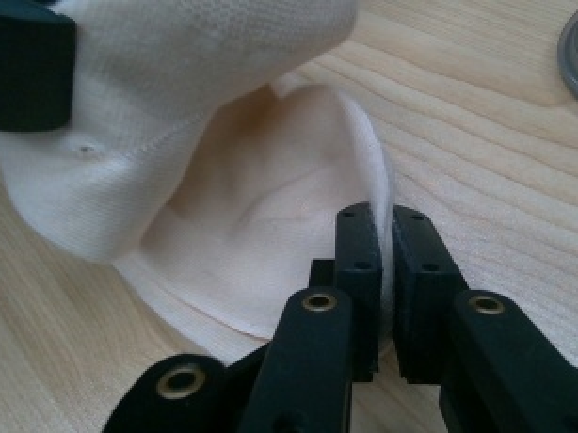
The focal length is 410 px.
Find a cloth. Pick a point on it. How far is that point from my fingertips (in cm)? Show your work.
Where the fingertips would meet: pixel (378, 249), depth ≈ 11.2 cm
Cloth: pixel (211, 230), depth ≈ 11.2 cm
Ahead = object depth - fingertip depth = 11.2 - 11.2 = 0.0 cm
Right of the fingertips ≈ -4.5 cm
Down from the fingertips ≈ -0.5 cm
Distance = √(ahead² + right² + down²) = √(0.0² + (-4.5)² + (-0.5)²) = 4.5 cm
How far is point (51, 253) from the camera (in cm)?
13.1
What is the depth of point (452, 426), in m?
0.070
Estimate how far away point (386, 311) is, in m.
0.086
